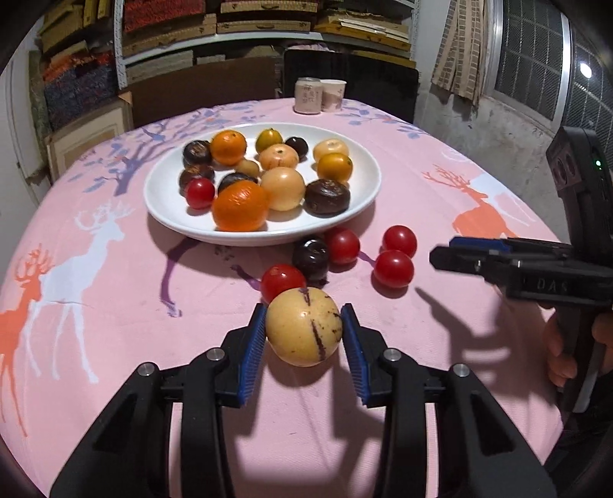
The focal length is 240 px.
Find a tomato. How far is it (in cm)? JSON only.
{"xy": [279, 279], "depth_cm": 14.2}
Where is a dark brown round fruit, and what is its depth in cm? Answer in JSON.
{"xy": [326, 197], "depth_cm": 20.2}
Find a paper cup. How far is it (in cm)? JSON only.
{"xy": [333, 87], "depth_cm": 46.8}
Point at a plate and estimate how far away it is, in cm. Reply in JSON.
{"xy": [167, 204], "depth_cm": 20.6}
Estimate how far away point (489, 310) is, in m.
0.155
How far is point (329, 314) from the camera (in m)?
0.107
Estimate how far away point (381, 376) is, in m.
0.069
